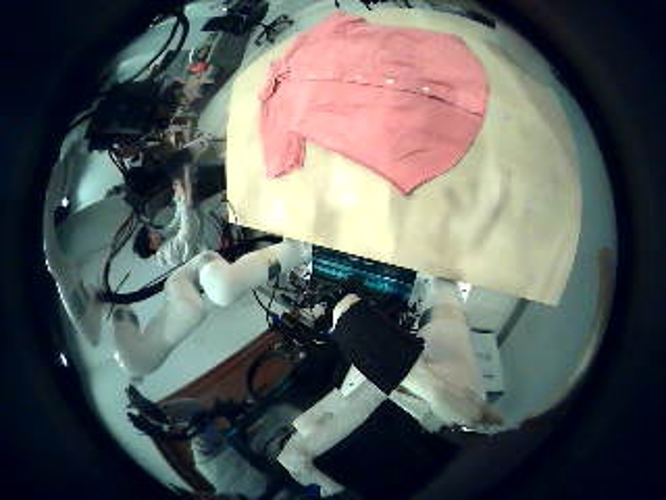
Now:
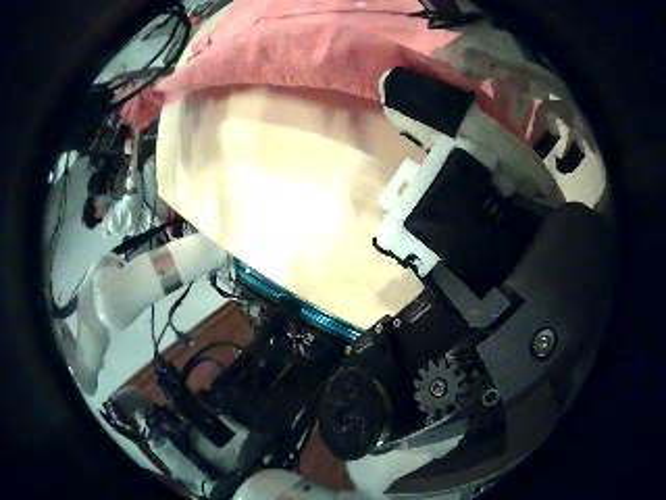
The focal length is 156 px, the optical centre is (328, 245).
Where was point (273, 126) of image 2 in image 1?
[350, 173]
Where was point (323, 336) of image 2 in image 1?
[382, 299]
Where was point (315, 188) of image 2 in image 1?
[375, 199]
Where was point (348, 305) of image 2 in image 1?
[398, 254]
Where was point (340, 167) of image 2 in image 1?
[384, 189]
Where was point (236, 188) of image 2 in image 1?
[328, 205]
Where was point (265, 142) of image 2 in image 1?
[346, 181]
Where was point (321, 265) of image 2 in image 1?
[381, 234]
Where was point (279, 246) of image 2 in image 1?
[358, 231]
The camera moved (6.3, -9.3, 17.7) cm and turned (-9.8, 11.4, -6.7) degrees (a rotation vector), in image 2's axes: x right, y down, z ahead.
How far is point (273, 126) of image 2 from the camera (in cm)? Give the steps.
Same point in image 1: (350, 173)
Lens distortion: too large to triangulate
Depth ~ 12.8 cm
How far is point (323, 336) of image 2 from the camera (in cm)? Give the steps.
Same point in image 1: (382, 299)
Lens distortion: too large to triangulate
Depth ~ 28.9 cm
